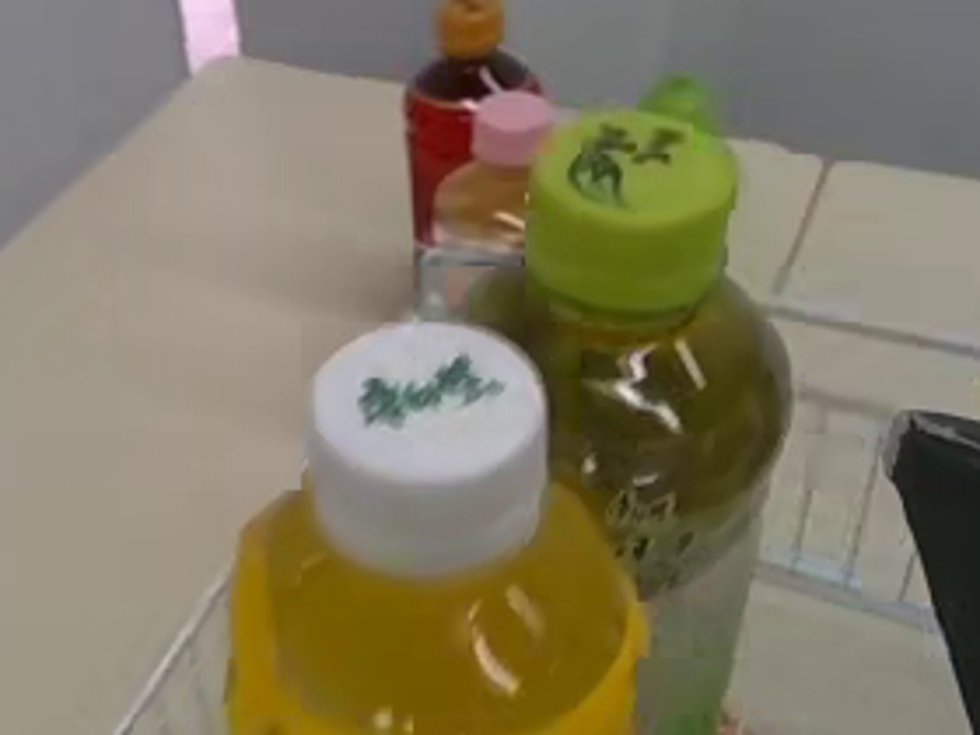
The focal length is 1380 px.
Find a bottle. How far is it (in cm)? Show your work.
Pixel: (435, 621)
Opposite edges: (227, 719), (633, 733)
Span in pixels = sqrt((633 - 227)^2 + (733 - 719)^2) = 406 px
Physical span ≈ 5.7 cm
Distance from the camera = focal length * physical span / span in pixels = 1380 * 5.7 / 406 = 19.4 cm
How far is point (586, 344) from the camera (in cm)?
22.3
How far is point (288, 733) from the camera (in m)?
0.186
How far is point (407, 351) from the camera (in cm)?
18.5
